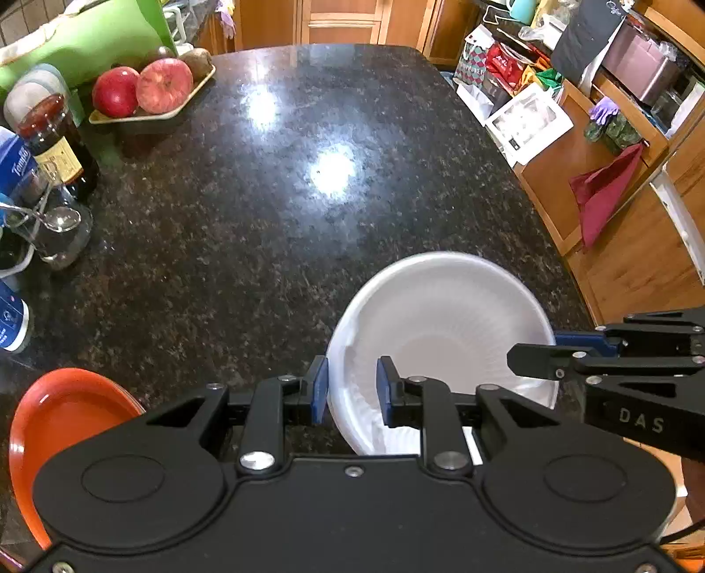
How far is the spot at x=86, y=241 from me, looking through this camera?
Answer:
Estimated at 261 millimetres.
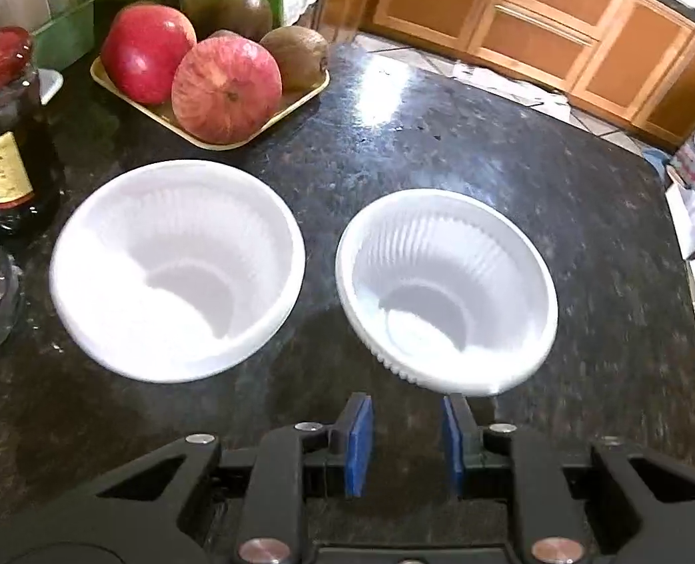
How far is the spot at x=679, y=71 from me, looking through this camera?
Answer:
Estimated at 1959 millimetres.
